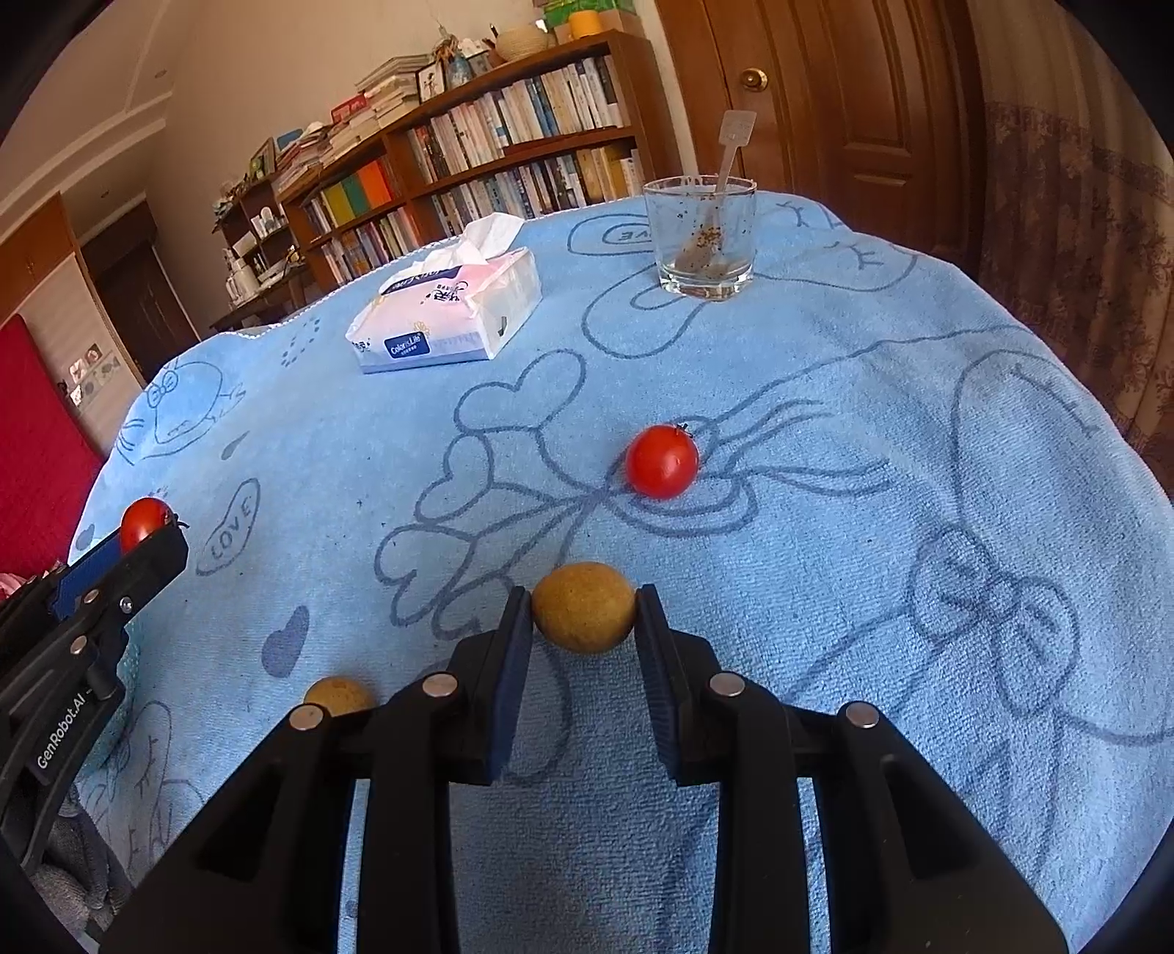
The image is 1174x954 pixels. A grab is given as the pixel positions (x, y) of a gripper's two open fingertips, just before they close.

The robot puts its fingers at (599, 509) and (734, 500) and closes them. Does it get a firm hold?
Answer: No

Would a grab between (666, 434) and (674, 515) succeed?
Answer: Yes

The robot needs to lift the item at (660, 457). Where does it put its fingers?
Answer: [[601, 480], [728, 466]]

